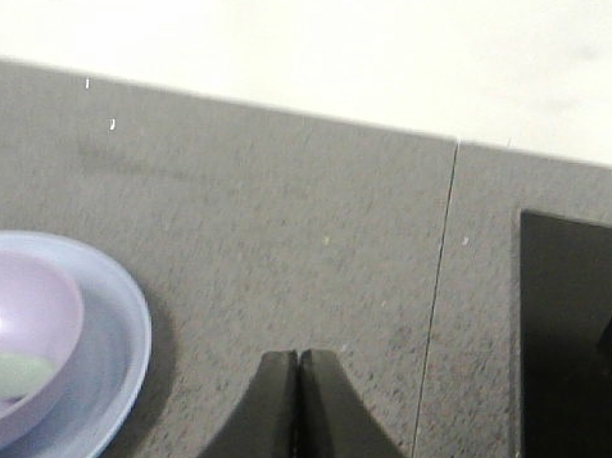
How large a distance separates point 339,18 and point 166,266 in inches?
11.70

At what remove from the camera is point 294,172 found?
0.580 meters

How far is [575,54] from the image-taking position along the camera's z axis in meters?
0.577

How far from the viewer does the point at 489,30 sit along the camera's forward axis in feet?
1.911

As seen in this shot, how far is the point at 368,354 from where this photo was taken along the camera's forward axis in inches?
16.03

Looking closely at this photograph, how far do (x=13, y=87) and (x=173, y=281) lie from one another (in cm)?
38.7

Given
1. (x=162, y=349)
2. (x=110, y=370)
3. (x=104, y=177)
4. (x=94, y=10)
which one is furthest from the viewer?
(x=94, y=10)

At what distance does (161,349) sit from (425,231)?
0.231 m

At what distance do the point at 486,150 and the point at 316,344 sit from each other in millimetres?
303

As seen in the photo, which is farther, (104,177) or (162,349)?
(104,177)

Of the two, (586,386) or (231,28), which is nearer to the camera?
(586,386)

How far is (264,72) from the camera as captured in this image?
0.656m

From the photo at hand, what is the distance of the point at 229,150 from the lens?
608 millimetres

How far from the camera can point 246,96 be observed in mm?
677

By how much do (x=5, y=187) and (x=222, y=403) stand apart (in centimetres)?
30.9

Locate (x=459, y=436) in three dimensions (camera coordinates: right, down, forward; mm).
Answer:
(87, 118, 360)

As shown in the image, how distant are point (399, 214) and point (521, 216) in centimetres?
10.1

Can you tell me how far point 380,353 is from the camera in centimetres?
40.8

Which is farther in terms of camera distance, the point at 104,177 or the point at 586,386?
the point at 104,177

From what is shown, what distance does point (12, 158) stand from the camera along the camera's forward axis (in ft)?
1.942

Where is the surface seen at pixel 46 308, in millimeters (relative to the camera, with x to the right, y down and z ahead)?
(-158, 48, 387)

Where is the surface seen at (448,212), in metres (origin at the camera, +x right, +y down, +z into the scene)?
(0.121, -0.014, 0.538)

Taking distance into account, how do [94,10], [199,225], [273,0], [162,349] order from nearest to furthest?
[162,349] → [199,225] → [273,0] → [94,10]
